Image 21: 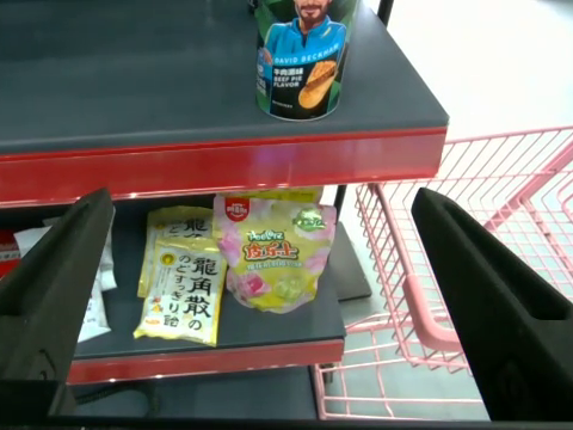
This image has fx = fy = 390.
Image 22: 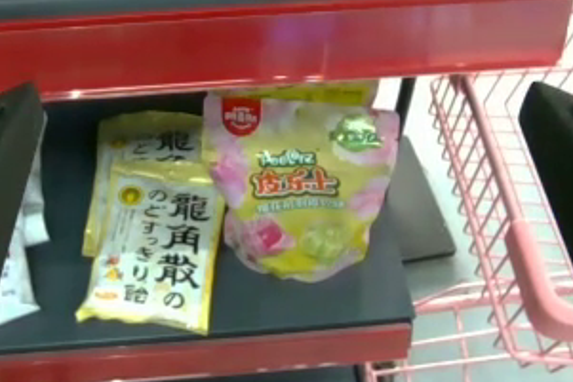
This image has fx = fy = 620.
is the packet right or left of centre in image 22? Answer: Left.
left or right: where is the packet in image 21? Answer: Left.
